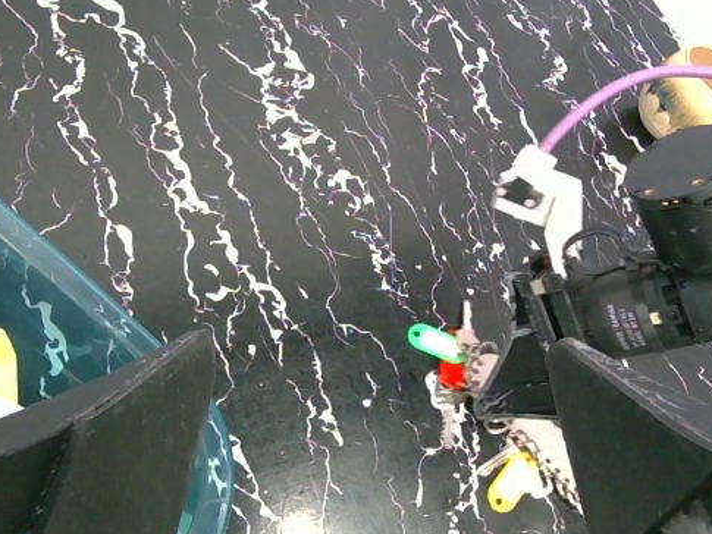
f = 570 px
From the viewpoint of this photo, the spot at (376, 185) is 50.6cm away.
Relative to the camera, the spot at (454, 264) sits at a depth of 49.1cm.
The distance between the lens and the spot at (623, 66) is 70.0cm.
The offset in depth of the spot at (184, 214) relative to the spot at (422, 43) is -16.8cm.
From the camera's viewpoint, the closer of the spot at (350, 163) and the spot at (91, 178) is the spot at (91, 178).
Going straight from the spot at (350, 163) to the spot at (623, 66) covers 42.4cm.
